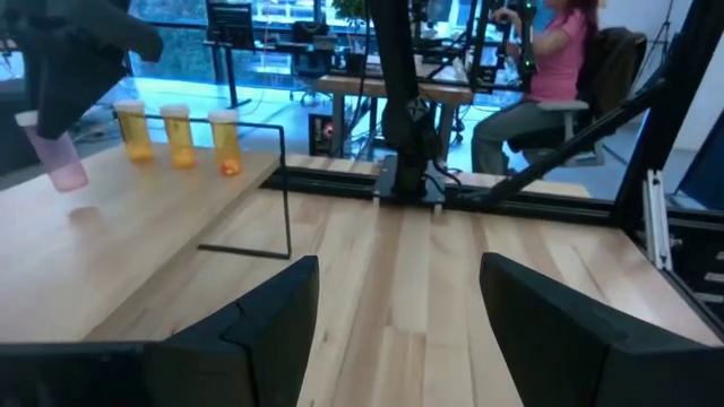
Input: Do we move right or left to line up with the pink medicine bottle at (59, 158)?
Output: I'd say left.
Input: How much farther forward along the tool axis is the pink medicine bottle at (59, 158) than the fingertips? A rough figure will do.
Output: It's 0.18m.
